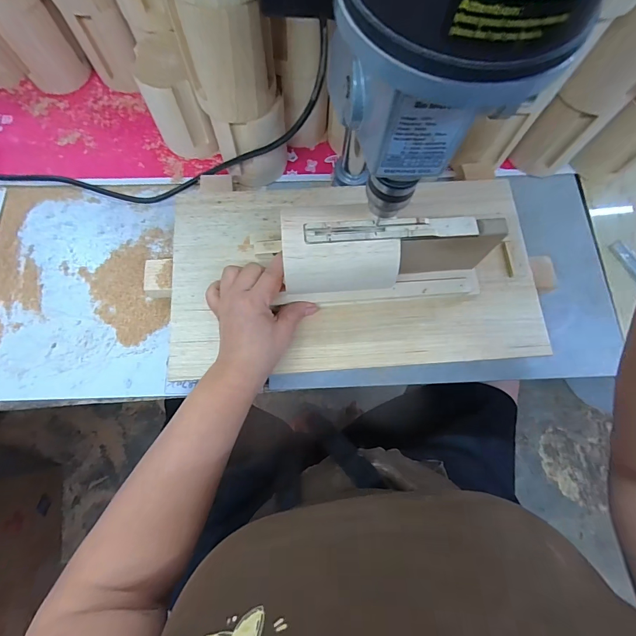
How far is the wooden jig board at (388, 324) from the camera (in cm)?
37.9
